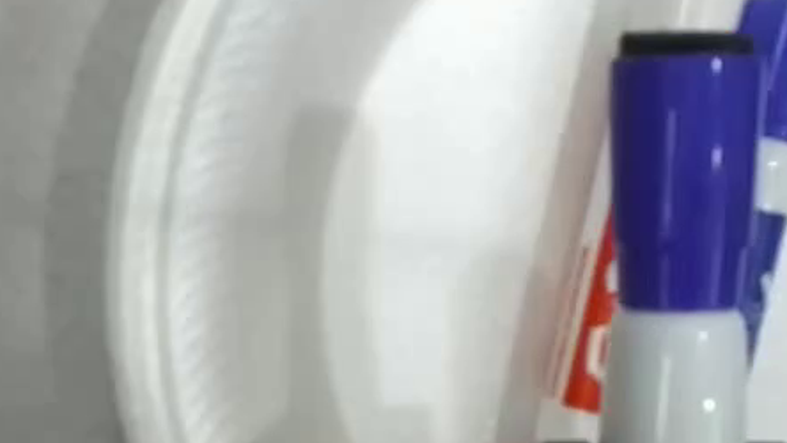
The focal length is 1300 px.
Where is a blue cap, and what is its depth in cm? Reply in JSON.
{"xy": [685, 73], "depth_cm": 14.4}
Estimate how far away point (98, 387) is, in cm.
23.4
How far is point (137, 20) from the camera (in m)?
0.224
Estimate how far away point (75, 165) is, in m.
0.227
